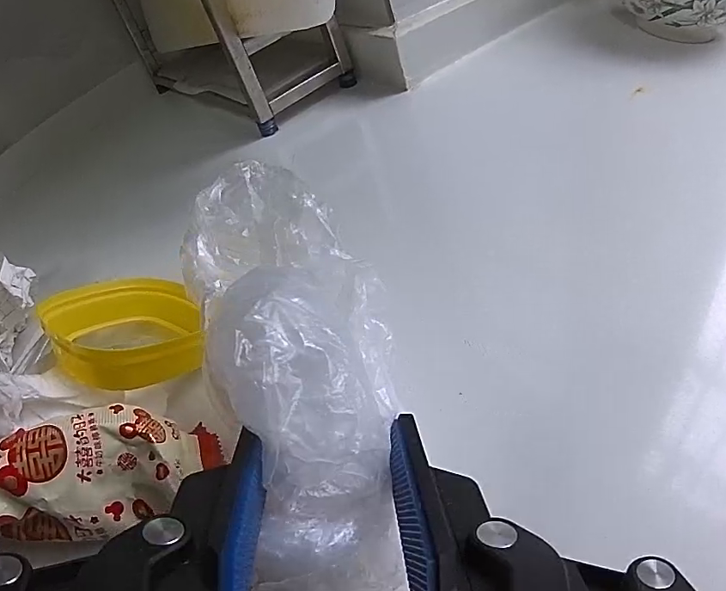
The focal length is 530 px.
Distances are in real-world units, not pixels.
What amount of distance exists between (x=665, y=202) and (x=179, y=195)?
0.888ft

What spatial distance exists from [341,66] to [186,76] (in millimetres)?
151

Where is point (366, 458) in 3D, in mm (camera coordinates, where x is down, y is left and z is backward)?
(36, -1, -114)

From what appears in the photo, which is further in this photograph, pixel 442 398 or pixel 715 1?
pixel 715 1

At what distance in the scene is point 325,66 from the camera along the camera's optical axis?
1.115ft

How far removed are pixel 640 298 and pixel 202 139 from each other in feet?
0.997

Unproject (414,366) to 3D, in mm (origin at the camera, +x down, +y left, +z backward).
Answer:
(25, -18, -186)

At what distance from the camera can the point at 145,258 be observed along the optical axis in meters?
0.275

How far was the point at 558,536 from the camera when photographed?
0.437 ft

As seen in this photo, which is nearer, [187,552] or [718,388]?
[187,552]

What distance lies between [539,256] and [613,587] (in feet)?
0.503

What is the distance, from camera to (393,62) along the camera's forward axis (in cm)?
32.1

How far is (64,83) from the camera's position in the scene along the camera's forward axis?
1.348 feet

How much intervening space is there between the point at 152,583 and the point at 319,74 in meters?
0.332

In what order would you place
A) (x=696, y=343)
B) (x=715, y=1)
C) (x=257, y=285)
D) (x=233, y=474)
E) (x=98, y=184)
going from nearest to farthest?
(x=233, y=474) < (x=257, y=285) < (x=696, y=343) < (x=715, y=1) < (x=98, y=184)

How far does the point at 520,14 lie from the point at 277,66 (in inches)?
7.71

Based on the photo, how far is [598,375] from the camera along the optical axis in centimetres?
16.4

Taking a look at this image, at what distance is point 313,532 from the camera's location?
10.9 centimetres

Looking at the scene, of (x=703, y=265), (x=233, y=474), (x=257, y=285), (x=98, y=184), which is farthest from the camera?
(x=98, y=184)

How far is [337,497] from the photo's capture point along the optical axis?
0.111 metres

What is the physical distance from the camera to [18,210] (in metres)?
0.387

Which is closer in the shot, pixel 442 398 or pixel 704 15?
pixel 442 398

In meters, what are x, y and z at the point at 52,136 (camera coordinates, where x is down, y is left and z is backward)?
(-0.153, 0.290, -0.422)
